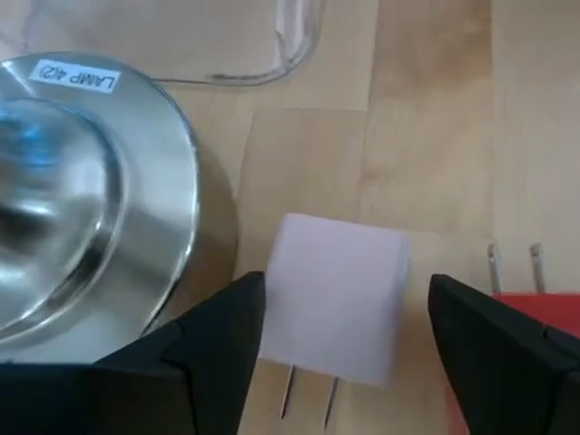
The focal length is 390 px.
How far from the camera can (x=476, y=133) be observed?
14.5 centimetres

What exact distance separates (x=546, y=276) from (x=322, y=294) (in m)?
0.078

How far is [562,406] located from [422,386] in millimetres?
72

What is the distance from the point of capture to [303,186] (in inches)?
5.91

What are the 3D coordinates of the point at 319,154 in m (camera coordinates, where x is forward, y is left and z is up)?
(0.153, -0.012, 0.025)

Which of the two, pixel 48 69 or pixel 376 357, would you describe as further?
pixel 48 69

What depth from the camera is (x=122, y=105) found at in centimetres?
13.1

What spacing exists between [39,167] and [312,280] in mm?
81

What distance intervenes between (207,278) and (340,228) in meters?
0.046

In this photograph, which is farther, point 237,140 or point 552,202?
point 237,140

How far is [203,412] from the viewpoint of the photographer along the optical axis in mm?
65

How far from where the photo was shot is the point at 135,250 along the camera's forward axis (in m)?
0.114

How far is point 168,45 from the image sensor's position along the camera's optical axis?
0.184m

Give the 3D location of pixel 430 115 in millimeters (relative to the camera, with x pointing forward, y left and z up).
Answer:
(151, -55, 40)

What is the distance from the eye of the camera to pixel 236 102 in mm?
167

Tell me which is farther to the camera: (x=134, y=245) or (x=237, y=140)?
(x=237, y=140)

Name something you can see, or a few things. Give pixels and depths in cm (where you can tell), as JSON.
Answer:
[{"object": "table", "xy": [547, 133], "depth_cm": 14.1}, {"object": "pale pink plug block", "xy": [335, 296], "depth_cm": 10.8}, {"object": "red plug block", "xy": [558, 325]}]

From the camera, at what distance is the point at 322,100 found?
0.161 meters
